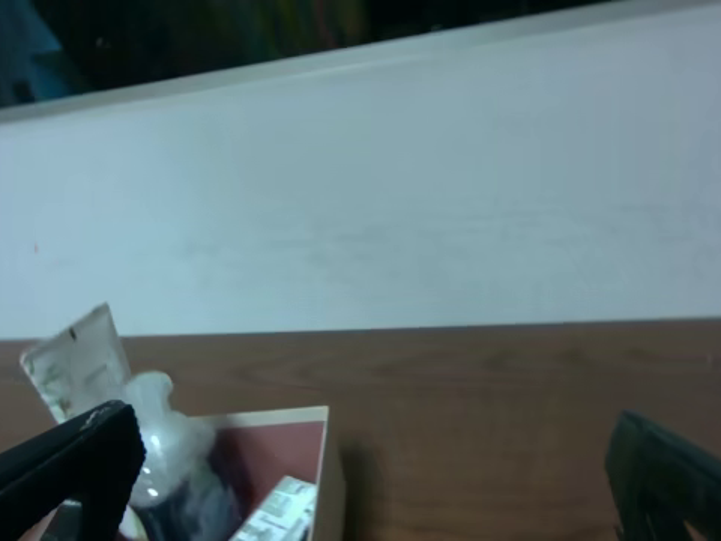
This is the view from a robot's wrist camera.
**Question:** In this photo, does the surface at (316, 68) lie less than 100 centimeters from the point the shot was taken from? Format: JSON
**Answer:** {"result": true}

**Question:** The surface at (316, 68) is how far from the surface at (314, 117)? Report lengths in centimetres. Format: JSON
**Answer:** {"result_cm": 5.7}

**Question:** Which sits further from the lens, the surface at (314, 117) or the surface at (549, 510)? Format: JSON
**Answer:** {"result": "surface at (314, 117)"}

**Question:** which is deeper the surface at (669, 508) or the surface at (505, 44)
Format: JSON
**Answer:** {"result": "surface at (505, 44)"}

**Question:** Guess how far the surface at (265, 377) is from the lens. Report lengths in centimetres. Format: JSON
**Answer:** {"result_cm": 63.7}

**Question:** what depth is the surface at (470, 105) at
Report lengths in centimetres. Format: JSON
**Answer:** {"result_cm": 55.3}

